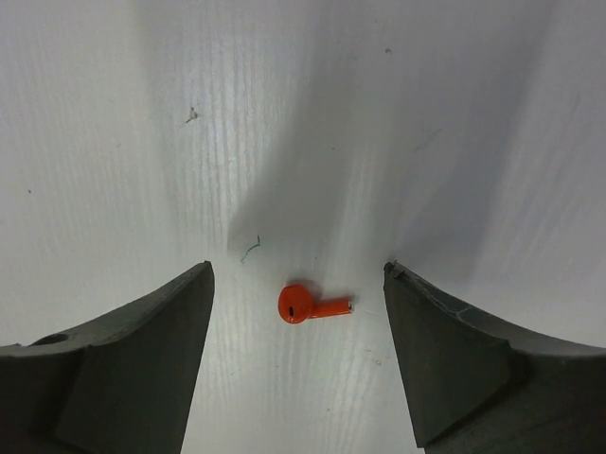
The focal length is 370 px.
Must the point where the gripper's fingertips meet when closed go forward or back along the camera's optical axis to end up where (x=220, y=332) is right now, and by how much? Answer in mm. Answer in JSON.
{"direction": "forward", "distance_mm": 37}

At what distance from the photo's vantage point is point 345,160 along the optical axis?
13.2cm

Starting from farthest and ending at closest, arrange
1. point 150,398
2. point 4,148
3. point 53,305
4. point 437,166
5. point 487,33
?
point 53,305
point 4,148
point 437,166
point 487,33
point 150,398

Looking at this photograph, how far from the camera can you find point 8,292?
0.20m

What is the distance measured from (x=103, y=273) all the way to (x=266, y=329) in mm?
85

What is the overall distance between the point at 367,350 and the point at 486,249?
7.3cm

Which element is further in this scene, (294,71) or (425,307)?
(294,71)

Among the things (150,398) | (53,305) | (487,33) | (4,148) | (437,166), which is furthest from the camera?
(53,305)

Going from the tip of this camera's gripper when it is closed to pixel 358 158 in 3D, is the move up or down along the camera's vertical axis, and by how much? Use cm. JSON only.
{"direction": "up", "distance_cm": 4.2}

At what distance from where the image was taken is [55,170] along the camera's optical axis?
15.6cm

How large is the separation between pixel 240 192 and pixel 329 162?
37 mm

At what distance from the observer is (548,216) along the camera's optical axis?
0.13 m

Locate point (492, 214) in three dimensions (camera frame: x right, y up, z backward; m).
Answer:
(0.068, 0.005, -0.132)

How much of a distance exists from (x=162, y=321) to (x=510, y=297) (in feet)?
0.43

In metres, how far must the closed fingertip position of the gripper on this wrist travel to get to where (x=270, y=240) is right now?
0.02

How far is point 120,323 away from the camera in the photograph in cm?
8.4

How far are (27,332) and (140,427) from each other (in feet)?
0.61

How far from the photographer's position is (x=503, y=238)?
136mm

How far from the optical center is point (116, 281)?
0.18 meters

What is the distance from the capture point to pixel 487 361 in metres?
0.07

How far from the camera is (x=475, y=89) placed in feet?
0.37

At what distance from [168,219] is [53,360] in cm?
11.0

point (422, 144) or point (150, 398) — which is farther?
point (422, 144)

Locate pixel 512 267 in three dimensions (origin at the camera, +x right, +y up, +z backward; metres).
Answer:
(0.080, -0.015, -0.140)

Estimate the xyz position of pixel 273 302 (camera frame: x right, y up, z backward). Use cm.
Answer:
(-1.4, -3.4, -17.0)

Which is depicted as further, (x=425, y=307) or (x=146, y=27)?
(x=146, y=27)

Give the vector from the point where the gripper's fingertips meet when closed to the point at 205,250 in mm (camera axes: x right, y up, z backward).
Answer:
(-41, 7, -13)
